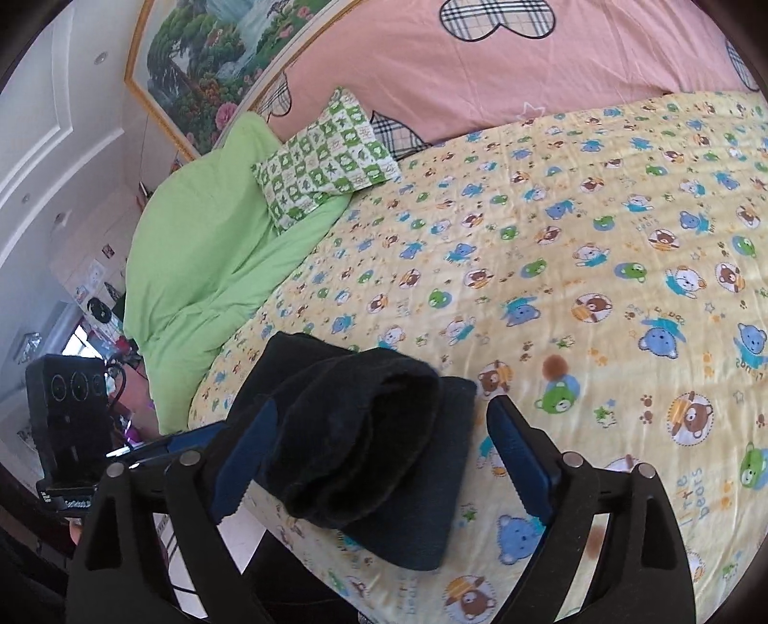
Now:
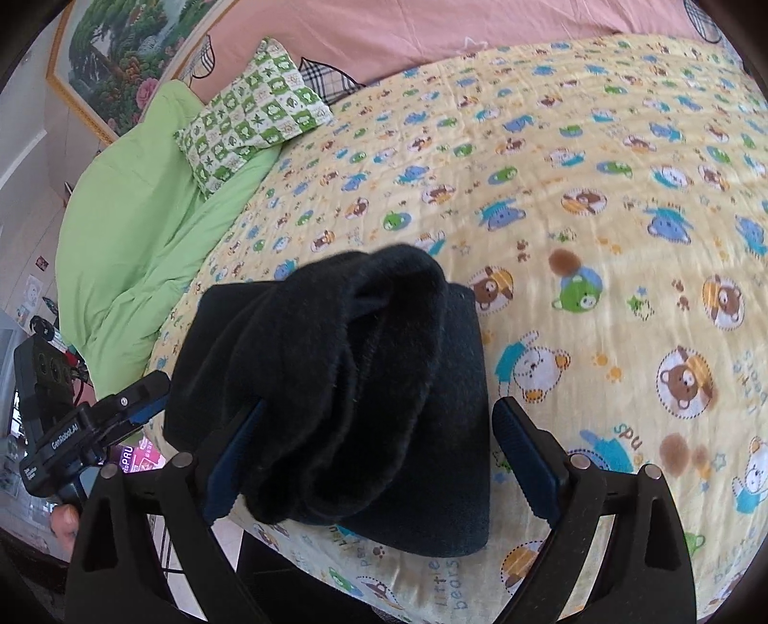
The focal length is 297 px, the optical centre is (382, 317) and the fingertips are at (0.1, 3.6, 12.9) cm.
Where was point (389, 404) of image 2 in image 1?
[387, 459]
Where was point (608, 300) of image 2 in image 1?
[580, 407]
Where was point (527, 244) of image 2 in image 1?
[531, 345]
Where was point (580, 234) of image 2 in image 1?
[577, 342]
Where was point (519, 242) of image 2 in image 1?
[526, 343]
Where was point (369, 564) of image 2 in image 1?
[358, 568]
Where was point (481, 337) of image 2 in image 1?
[474, 420]
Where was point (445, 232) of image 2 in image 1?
[475, 318]
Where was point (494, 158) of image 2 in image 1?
[531, 247]
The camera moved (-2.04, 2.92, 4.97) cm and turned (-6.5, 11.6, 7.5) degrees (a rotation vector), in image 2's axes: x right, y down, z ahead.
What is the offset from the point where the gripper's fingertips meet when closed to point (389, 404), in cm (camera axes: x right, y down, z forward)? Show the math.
Same point in image 1: (387, 459)
Lens distortion: too large to triangulate
Depth by eye ≈ 10.3 cm
Right of the camera = (x − centre x) × depth ÷ focal length = (389 − 382) × 10.3 ÷ 297 = 0.2 cm
Down from the camera = (y − centre y) × depth ÷ focal length = (404 − 317) × 10.3 ÷ 297 = 3.0 cm
Offset = (right, down, depth) − fingertips = (0.2, 3.0, 10.3) − (0.1, 3.6, 12.9) = (0.1, -0.6, -2.6) cm
Between the fingers? maybe
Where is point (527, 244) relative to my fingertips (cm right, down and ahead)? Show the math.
Same point in image 1: (531, 345)
Lens distortion: large, but it mostly cancels out here
Without the rotation = (531, 345) rotated by (6.5, -11.6, -7.5) degrees = (462, 296)
Disparity in x = 462 − 527 = -65 px
Pixels from centre = 462 − 382 = 80 px
Depth = (focal length × move right − pixels from centre × move ahead) ÷ disparity = (297 × (-2.04) − 80 × 4.97) ÷ (-65) = (-605.88 − 397.6) ÷ (-65) = -1003.48 ÷ (-65) = 15.4 cm
Right of the camera ≈ 8.4 cm
Down from the camera ≈ -4.3 cm
Offset = (right, down, depth) − fingertips = (8.4, -4.3, 15.4) − (0.1, 3.6, 12.9) = (8.3, -7.9, 2.5) cm
Between the fingers? no
